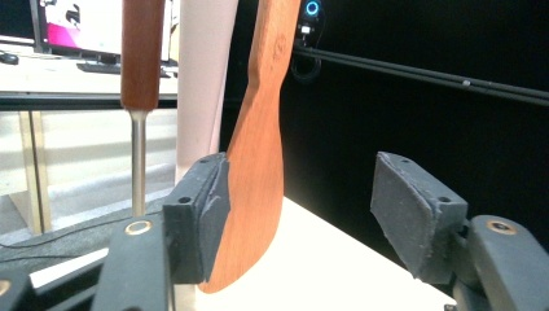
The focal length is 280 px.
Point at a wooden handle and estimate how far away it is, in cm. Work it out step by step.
Pixel: (145, 39)
Edges: (122, 54), (159, 55)
Size in the image = sqrt((159 - 122)^2 + (55 - 54)^2) = 37 px
Physical size: about 1.6 cm
Depth = focal length * physical size / size in the image = 280 * 1.6 / 37 = 12.1 cm
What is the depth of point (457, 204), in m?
0.070
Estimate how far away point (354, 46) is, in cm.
121.9
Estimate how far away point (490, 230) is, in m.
0.063
